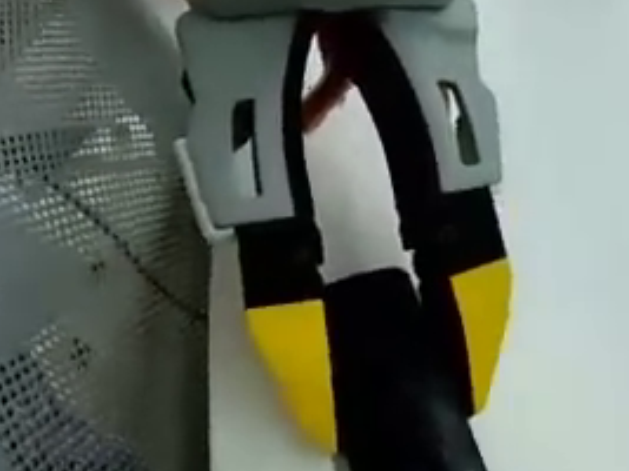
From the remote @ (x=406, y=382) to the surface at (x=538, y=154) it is 157 mm.
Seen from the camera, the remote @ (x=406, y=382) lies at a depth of 143 mm.
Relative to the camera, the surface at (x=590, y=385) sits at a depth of 155 mm.
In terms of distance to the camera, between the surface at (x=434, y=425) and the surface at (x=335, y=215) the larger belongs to the surface at (x=335, y=215).
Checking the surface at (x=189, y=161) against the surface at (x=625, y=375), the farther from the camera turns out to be the surface at (x=625, y=375).
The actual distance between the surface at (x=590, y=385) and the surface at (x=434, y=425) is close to 67 mm.
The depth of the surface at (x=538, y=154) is 239 mm.
